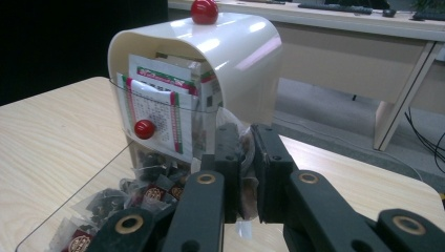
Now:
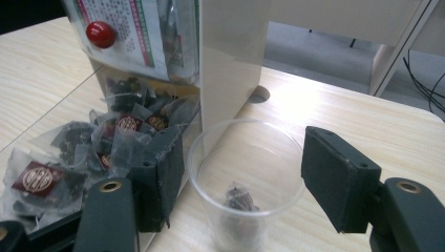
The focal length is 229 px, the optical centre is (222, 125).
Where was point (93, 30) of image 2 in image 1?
[140, 127]
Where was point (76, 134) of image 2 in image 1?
[108, 201]
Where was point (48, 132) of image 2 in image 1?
[86, 198]
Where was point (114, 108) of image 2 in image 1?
[142, 178]
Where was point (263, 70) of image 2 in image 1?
hidden
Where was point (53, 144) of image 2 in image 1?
[87, 208]
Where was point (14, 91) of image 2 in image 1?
[50, 148]
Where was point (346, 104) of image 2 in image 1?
[346, 172]
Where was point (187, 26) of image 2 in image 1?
[211, 127]
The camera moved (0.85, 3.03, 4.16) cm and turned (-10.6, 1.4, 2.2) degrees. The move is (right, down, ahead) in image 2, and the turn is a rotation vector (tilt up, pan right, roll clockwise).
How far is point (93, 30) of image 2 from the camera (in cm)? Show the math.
In image 1: (140, 127)
Lens distortion: small
With the camera's turn undone = (140, 127) rotated by (10.6, -1.4, -2.2) degrees = (132, 87)
Disparity in y = 87 - 30 = 57 px
Pixels from centre = 87 - 125 = -38 px
Depth = (focal length · move down - pixels from centre · move ahead) / disparity = (229 · 3.03 - (-38) · 4.16) / 57 = (693.87 - (-158.08)) / 57 = 851.95 / 57 = 14.9 cm
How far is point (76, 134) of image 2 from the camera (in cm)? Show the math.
In image 1: (108, 201)
Lens distortion: small
With the camera's turn undone = (108, 201) rotated by (10.6, -1.4, -2.2) degrees = (108, 161)
Disparity in x = 108 - 76 = 32 px
Pixels from centre = 108 - 222 = -114 px
Depth = (focal length · move right - pixels from centre · move ahead) / disparity = (229 · 0.85 - (-114) · 4.16) / 32 = (194.65 - (-474.24)) / 32 = 668.89 / 32 = 20.9 cm
